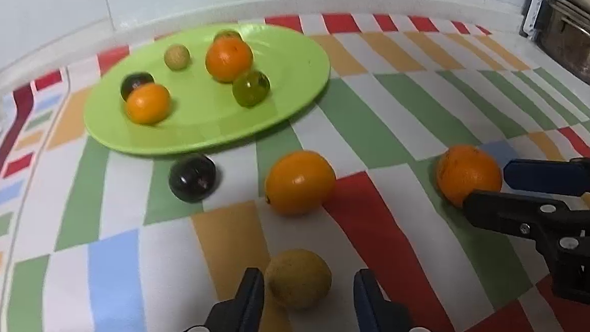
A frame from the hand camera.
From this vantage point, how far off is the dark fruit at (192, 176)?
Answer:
15.8 centimeters
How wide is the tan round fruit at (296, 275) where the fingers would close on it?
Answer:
2.6 centimeters
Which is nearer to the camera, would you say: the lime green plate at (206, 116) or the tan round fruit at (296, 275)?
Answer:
the tan round fruit
